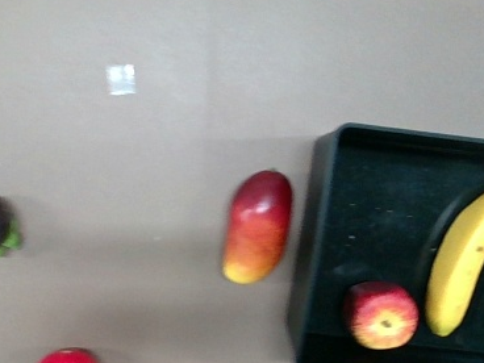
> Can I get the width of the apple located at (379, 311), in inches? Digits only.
2.9
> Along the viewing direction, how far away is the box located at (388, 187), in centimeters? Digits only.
54.8
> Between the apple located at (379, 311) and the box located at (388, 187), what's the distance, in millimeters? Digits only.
136
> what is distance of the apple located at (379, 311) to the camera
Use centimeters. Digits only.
51.1
